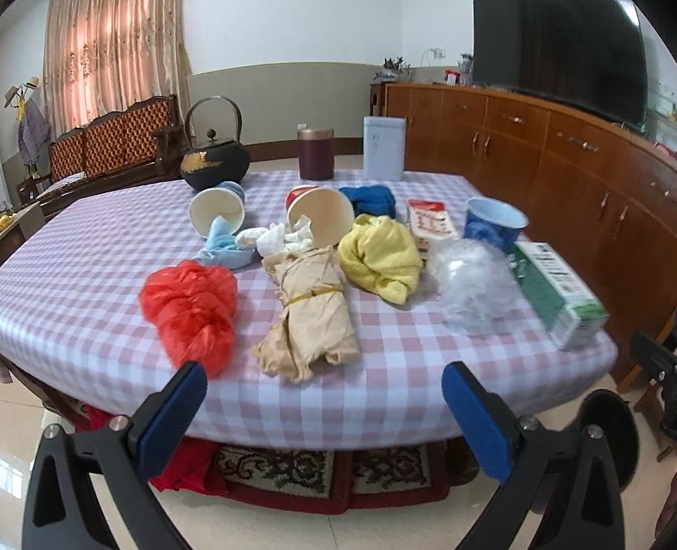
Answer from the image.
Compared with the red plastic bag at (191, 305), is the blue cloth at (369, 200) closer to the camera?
No.
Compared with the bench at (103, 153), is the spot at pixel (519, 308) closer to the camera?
Yes.
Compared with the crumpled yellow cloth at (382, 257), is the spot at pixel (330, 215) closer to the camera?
No.
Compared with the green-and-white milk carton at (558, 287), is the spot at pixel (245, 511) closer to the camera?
No.
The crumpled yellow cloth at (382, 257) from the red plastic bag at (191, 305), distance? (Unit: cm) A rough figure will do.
15
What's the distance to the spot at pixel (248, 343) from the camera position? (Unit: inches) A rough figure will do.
8
